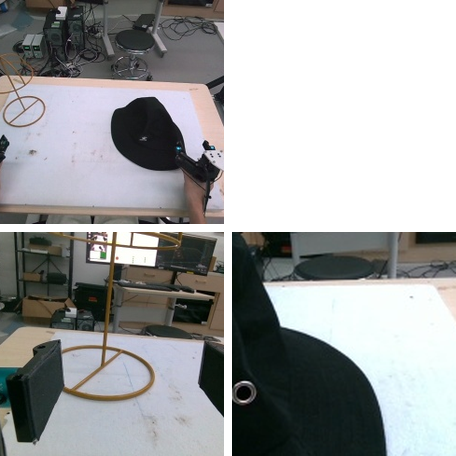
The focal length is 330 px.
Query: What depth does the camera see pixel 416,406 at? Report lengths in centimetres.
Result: 22.9
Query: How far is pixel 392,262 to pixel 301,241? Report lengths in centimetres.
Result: 57.5
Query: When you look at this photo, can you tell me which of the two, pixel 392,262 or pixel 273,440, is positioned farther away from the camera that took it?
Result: pixel 392,262
